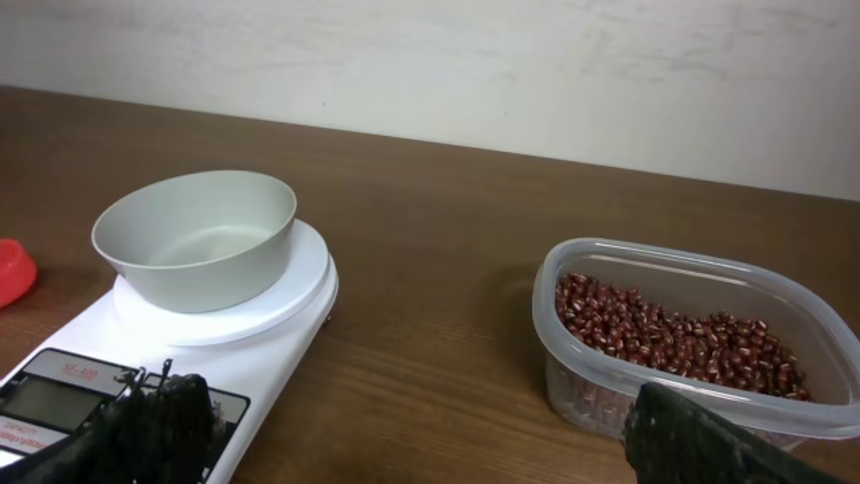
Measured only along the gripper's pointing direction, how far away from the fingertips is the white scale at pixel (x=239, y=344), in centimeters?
14.8cm
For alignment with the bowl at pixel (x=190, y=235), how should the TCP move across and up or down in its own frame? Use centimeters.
Left: 18.0cm, down: 6.2cm
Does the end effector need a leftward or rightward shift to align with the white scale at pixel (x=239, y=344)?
Left
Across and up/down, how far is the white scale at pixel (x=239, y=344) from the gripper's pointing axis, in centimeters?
Left: 11.7cm, down: 10.1cm
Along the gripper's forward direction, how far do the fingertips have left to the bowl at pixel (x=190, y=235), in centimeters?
22.7cm
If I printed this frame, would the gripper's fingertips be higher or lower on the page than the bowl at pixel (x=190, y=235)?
Lower
